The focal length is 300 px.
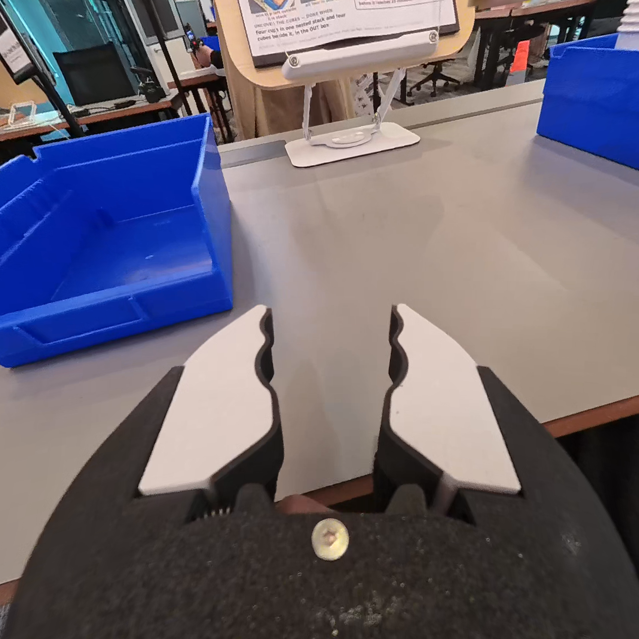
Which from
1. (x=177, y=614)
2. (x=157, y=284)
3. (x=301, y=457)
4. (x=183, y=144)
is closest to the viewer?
(x=177, y=614)

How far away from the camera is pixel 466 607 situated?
39 mm

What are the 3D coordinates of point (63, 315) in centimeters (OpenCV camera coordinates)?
(-17.3, -0.2, 21.6)

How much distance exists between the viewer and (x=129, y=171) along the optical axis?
414 mm

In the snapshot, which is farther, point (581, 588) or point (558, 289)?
point (558, 289)

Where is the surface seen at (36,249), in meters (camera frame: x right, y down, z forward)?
(-0.287, -0.071, 0.327)

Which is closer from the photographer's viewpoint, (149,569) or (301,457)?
(149,569)

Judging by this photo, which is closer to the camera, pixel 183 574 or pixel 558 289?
pixel 183 574

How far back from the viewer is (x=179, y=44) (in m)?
3.376

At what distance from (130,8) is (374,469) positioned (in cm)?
220.2

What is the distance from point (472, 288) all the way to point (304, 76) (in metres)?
0.372

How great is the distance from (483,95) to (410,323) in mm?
844

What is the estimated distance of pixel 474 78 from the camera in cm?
400.7

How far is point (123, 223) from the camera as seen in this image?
1.454 feet

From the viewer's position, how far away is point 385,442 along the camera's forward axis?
7.1 cm

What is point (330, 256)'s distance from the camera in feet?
1.007

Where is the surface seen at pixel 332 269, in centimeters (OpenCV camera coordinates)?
(1.3, -4.7, 29.0)

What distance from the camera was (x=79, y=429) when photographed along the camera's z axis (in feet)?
0.665

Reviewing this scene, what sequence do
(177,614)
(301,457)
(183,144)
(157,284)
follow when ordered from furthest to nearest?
(183,144), (157,284), (301,457), (177,614)

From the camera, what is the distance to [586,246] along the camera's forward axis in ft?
0.829

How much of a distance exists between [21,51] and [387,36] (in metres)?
1.053

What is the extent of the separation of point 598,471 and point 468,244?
10.58 inches

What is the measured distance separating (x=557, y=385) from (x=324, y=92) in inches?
70.78
